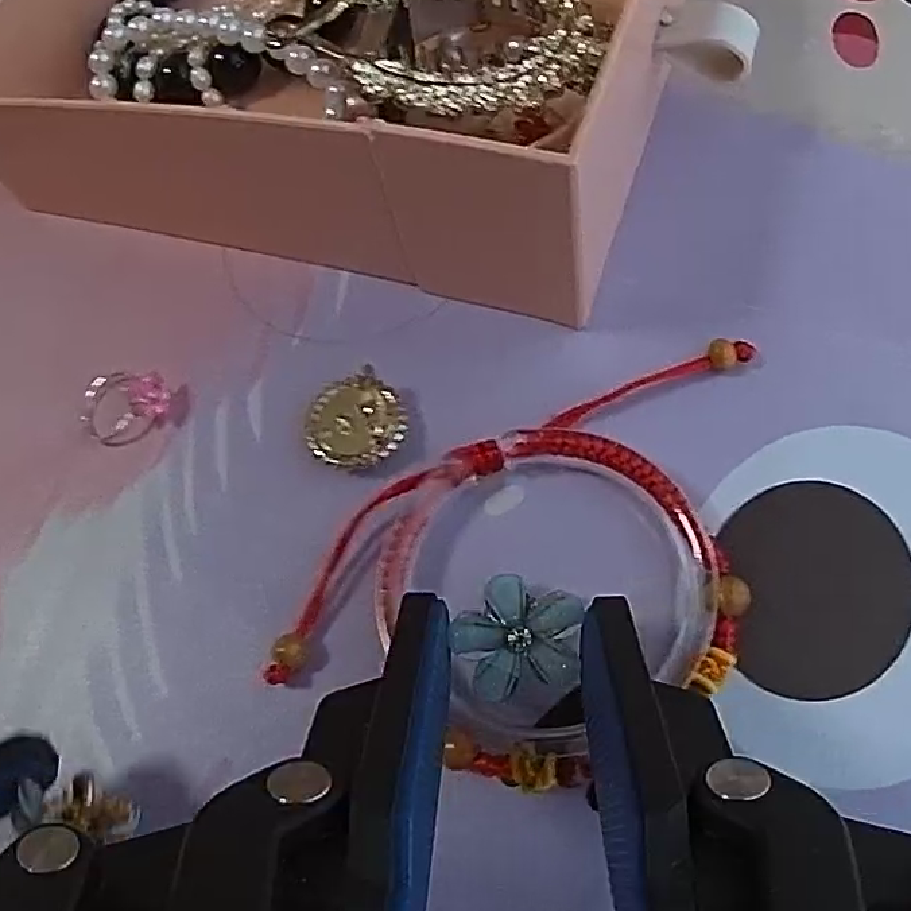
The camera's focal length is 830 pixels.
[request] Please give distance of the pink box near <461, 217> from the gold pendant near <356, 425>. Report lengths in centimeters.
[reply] Just about 4.5 cm.
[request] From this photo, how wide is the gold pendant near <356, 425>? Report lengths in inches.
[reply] Close to 0.8 in.
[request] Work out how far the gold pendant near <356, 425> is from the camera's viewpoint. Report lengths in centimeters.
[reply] Close to 15.7 cm.
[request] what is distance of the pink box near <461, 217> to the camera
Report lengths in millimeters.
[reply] I'd estimate 144 mm.
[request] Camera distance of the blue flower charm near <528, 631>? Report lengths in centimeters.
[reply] Estimated at 14.0 cm.
